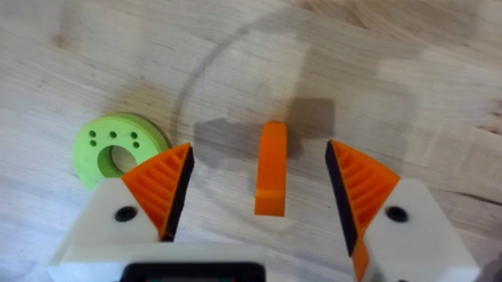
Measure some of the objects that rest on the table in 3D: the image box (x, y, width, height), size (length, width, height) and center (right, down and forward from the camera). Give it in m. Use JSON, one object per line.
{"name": "green plastic ring", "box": [73, 113, 96, 77], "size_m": [0.088, 0.053, 0.020], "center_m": [-0.125, 0.003, 0.266]}

